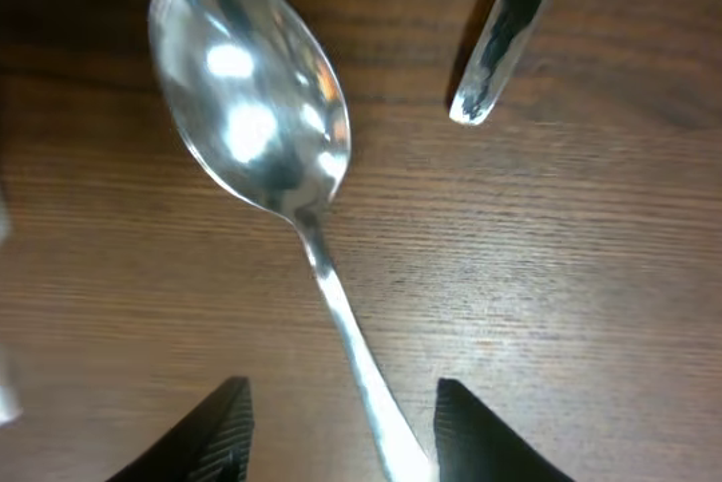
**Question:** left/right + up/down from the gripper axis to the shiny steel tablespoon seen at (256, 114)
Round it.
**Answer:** Go 2cm to the left and 5cm up.

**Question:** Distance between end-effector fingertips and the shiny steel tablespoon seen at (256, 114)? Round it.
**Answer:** I'd put it at 7cm.

